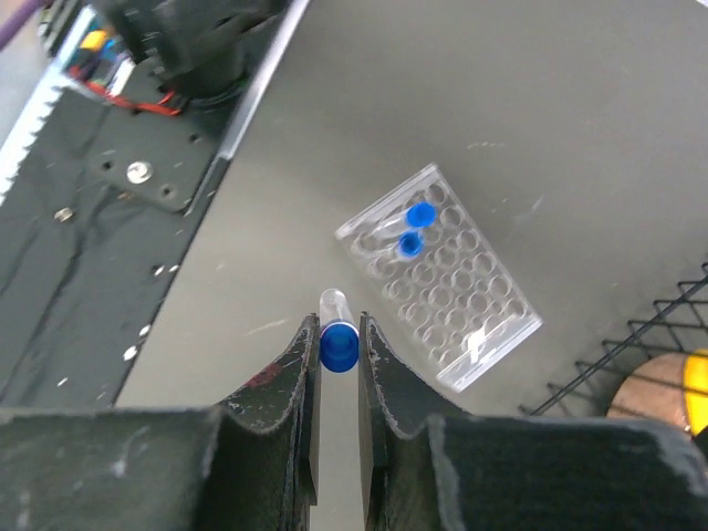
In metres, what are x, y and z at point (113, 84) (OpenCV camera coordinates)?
(-0.158, -0.121, 0.282)

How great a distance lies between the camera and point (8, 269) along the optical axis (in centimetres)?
26.7

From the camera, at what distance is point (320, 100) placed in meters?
0.31

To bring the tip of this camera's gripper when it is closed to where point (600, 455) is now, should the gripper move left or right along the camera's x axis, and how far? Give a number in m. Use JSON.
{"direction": "right", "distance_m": 0.022}

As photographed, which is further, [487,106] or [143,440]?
[487,106]

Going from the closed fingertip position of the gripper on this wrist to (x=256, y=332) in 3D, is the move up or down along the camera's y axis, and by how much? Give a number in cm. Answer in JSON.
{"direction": "down", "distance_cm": 2.3}

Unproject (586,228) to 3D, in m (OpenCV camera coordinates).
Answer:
(0.184, -0.032, 0.340)

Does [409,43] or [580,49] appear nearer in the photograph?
[409,43]

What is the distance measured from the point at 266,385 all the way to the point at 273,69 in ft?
0.91

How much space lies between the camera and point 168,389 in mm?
284

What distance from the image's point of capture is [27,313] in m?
0.27

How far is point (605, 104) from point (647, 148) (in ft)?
0.17

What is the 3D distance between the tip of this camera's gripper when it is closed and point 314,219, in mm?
168

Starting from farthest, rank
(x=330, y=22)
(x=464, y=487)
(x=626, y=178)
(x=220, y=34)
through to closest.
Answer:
(x=626, y=178) → (x=330, y=22) → (x=220, y=34) → (x=464, y=487)

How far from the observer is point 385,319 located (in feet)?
1.02

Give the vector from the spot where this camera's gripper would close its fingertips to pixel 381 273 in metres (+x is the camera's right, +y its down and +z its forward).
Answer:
(0.023, -0.017, 0.160)

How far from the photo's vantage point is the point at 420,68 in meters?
0.33

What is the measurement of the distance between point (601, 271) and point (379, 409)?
32.7 centimetres

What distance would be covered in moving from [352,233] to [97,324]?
178mm

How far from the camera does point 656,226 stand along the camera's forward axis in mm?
350

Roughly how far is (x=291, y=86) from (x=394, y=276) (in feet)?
0.50

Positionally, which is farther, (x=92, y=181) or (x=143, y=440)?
(x=92, y=181)

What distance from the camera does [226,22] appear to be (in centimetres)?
19.0

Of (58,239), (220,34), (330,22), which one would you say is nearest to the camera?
(220,34)

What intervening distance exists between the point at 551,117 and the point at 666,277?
0.525ft

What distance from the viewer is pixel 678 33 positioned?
14.34 inches

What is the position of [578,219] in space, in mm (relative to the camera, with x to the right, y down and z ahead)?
(176, -39, 339)
